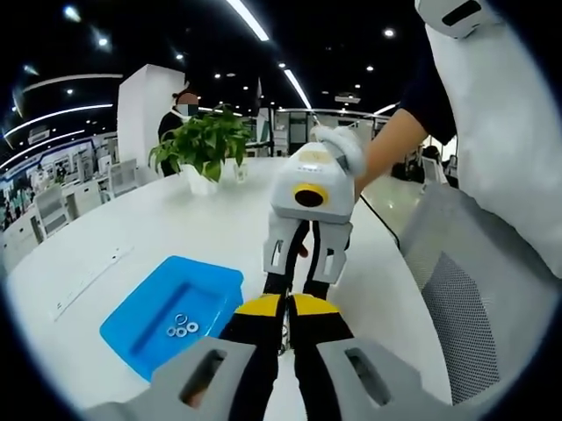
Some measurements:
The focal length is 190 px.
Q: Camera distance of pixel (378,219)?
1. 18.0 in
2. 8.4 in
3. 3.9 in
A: 1.
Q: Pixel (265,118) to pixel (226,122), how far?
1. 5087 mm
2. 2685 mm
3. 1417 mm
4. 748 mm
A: 3.
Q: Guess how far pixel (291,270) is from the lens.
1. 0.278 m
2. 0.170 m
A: 2.
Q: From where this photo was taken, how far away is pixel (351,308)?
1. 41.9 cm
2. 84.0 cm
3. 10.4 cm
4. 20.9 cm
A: 4.
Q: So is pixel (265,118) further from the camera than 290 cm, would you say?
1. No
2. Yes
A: 1.
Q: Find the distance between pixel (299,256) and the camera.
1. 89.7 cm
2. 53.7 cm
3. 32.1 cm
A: 3.
